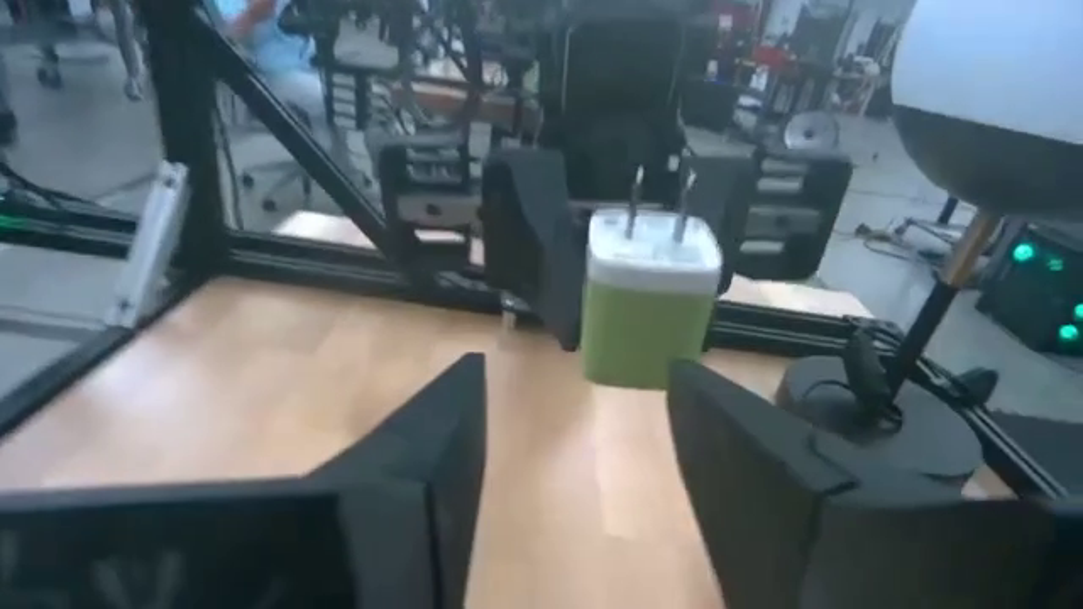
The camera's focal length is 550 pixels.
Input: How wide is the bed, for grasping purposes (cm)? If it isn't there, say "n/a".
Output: n/a
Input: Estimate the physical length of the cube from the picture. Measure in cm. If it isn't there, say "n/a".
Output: 4.9 cm.
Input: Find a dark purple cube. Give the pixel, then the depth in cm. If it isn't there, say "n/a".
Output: n/a
